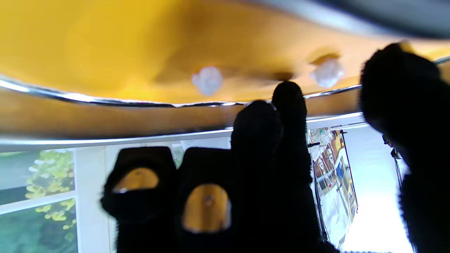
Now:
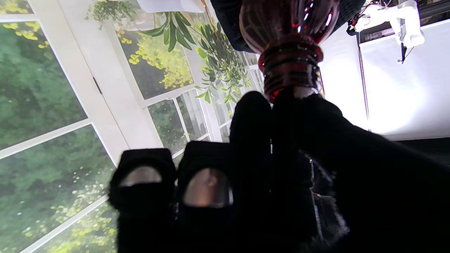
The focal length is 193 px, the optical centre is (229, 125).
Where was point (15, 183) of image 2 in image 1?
out of view
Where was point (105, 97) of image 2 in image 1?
out of view
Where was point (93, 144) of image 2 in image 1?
out of view
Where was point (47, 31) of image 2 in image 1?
[81, 207]
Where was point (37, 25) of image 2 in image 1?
[73, 202]
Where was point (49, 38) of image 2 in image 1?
[80, 215]
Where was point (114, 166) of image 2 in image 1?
out of view
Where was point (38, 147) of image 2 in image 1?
out of view
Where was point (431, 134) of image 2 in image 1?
out of view
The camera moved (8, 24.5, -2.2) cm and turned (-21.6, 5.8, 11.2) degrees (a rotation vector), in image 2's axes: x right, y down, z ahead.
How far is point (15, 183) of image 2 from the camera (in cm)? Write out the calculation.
Same point in image 1: out of view, so can't triangulate
Depth by eye ≈ 32.8 cm
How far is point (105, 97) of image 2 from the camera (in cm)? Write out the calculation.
Same point in image 1: out of view, so can't triangulate
Depth by eye ≈ 43.8 cm
